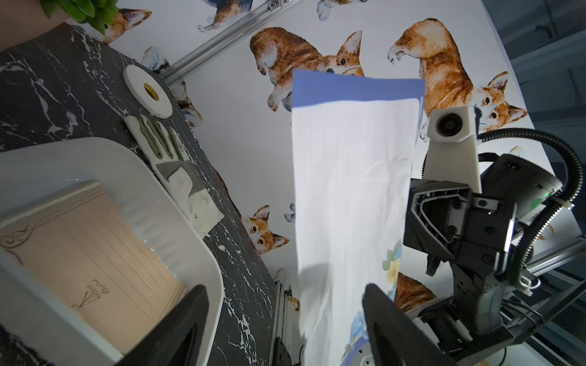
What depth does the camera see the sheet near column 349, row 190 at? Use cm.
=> 10.6 cm.
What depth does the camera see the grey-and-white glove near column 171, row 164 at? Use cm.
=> 43.1 cm.
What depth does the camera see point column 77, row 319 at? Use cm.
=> 14.2 cm.
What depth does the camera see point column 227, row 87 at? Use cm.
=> 66.0 cm.
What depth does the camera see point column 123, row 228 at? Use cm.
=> 25.6 cm.
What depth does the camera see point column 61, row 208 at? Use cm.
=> 20.5 cm.
